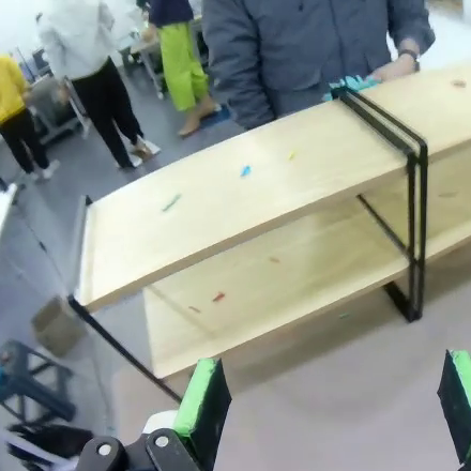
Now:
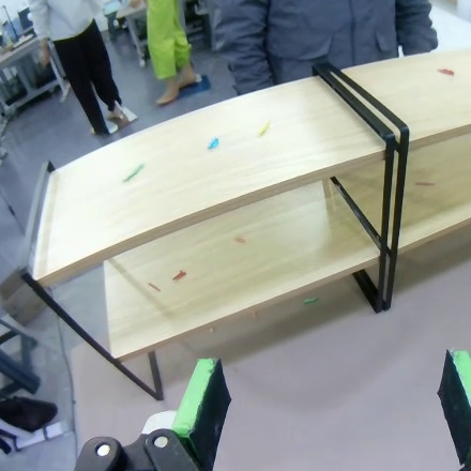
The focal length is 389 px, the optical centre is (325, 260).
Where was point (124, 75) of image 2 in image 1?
[144, 109]
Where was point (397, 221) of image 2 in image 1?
[423, 232]
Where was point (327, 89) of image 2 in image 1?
[347, 111]
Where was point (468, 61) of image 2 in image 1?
out of view
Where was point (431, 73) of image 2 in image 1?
[444, 86]
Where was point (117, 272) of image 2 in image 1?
[157, 298]
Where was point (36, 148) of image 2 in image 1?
[63, 185]
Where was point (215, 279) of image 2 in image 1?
[253, 299]
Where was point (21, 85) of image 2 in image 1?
[42, 124]
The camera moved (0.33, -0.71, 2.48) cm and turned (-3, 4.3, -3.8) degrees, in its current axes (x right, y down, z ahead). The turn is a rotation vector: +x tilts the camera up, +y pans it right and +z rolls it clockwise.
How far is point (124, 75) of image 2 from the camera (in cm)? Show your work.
In image 1: (144, 109)
Lens distortion: too large to triangulate
Depth by eye ≈ 315.8 cm
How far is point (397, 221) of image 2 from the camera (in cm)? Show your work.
In image 1: (423, 232)
Lens distortion: small
With the camera's turn undone = (423, 232) rotated by (3, -4.3, 3.8) degrees = (395, 218)
Parallax in y = 218 - 221 = -3 px, too small to triangulate
Depth by eye ≈ 47.4 cm
